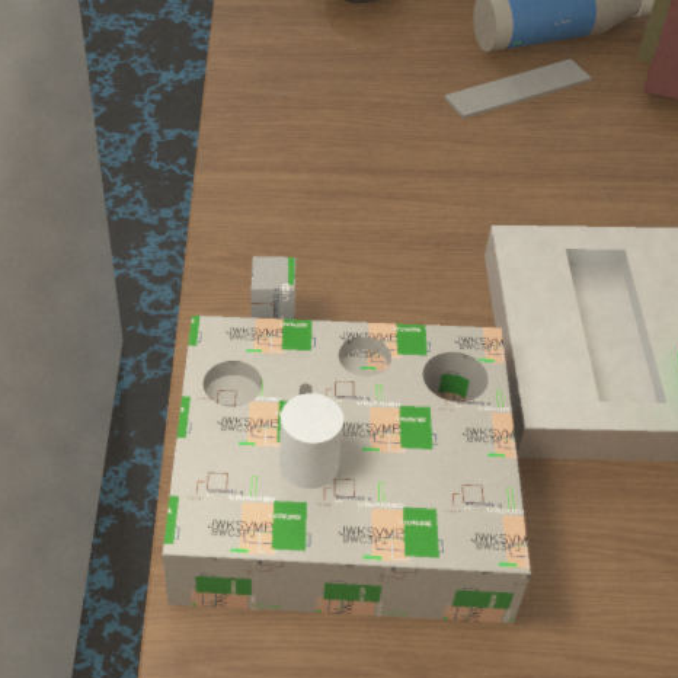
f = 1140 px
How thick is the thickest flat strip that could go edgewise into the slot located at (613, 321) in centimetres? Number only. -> 4.1
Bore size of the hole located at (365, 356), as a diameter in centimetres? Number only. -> 3.3
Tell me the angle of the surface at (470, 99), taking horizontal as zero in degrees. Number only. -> 0
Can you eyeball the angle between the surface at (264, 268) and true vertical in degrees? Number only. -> 90
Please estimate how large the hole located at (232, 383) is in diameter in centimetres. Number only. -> 3.6
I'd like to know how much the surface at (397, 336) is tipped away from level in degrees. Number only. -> 0
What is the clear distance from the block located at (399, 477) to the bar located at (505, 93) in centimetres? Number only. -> 28.3
